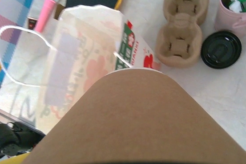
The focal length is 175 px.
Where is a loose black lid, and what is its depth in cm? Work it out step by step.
Pixel: (221, 48)
Opposite edges: (212, 33), (229, 66)
Span in pixels = sqrt((229 - 212)^2 + (66 - 33)^2) = 37 px
True span ≈ 8.8 cm
Distance = focal length * true span / span in pixels = 175 * 8.8 / 37 = 41.6 cm
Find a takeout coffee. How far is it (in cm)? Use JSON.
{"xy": [136, 123], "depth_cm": 6.0}
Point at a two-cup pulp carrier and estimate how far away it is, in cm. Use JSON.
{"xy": [181, 25], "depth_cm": 42.2}
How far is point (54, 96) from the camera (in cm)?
30.2
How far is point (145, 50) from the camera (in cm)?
37.0
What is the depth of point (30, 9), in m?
0.718
